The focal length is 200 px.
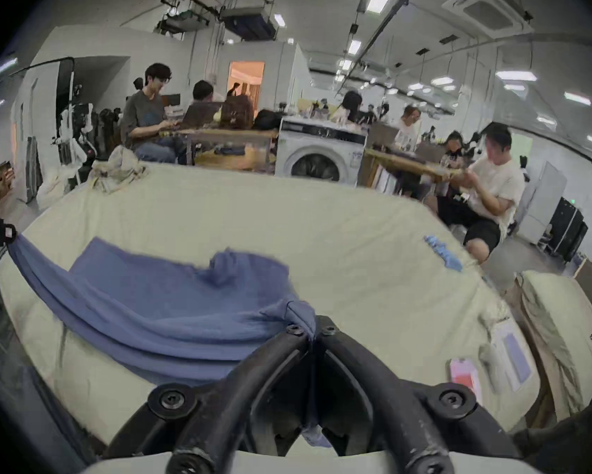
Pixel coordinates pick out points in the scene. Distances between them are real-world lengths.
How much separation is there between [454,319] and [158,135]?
6.828 feet

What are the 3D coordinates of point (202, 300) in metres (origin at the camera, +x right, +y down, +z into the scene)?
(-0.178, 0.120, 0.342)

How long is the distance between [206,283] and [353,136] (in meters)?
1.216

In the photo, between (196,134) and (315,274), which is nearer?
(315,274)

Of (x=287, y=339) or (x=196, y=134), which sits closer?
(x=287, y=339)

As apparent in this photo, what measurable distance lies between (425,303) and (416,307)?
36 mm

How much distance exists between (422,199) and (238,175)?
195.8cm

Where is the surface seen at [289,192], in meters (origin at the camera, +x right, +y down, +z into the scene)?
(-0.029, -0.184, 0.811)

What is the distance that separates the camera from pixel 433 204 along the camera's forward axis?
1.249 metres

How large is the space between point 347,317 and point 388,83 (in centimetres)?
822.9

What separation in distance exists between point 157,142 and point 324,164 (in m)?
1.430

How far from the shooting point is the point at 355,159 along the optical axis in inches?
48.54

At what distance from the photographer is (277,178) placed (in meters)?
0.943

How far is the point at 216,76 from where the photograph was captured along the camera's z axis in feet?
14.385

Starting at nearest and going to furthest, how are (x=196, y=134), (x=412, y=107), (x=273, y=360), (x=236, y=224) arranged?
(x=273, y=360) < (x=236, y=224) < (x=196, y=134) < (x=412, y=107)

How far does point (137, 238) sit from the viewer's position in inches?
17.61

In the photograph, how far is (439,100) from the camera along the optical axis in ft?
14.939

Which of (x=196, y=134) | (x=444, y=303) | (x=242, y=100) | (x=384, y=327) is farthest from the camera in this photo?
(x=196, y=134)

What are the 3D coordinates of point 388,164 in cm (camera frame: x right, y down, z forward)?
(63.4, -50.1, 122.7)

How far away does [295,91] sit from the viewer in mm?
5247

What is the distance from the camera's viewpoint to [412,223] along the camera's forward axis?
728mm

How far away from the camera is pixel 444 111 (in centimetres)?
458.2

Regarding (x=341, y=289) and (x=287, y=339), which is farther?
(x=341, y=289)
